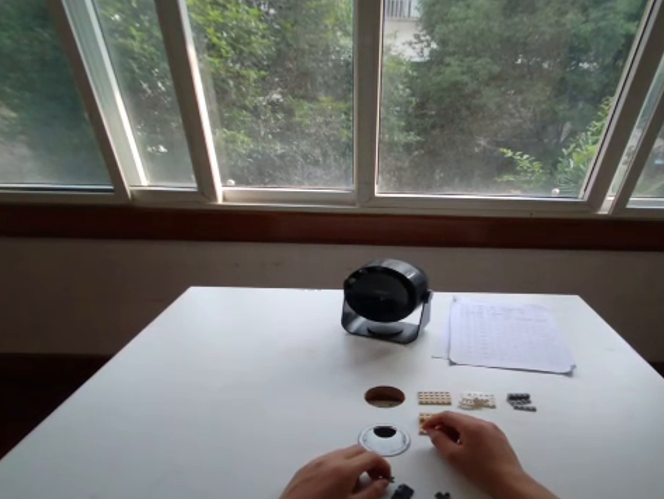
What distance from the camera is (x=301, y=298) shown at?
39.54 inches

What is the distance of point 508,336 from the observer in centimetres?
77.2

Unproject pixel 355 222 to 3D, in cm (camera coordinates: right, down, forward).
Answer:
(8.7, -11.0, 155.5)

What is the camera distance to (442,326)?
0.821m

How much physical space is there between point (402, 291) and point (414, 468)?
37.4 centimetres

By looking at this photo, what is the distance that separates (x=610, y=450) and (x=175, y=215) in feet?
4.724

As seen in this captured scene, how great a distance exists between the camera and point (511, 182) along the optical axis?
7471 mm

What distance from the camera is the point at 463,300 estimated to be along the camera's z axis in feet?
3.086

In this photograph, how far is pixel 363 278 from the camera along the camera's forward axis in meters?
0.762

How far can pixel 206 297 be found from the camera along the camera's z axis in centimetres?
103.9

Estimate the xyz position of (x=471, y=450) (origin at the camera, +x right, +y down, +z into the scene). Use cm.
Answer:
(15.3, 28.9, 41.7)

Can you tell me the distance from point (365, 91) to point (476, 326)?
865 millimetres

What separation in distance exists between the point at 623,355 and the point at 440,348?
1.055 ft

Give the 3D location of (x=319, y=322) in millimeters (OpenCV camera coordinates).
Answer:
(-23, 196, 875)

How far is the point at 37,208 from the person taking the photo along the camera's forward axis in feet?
5.236

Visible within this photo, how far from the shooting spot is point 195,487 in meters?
0.454
